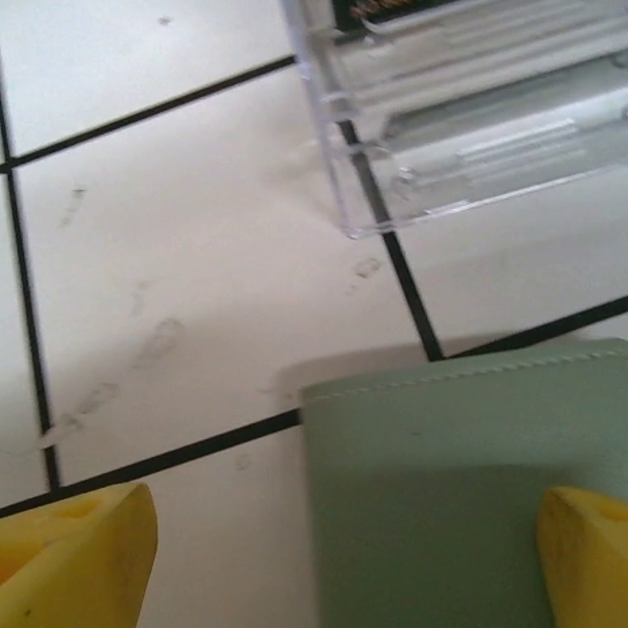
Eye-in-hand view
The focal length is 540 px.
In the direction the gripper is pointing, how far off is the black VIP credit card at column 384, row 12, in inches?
2.9 in.
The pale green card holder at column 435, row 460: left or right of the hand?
It's right for the pale green card holder at column 435, row 460.
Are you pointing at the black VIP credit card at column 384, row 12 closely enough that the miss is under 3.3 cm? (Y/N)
N.
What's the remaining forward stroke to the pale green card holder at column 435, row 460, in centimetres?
Approx. 1.3 cm.
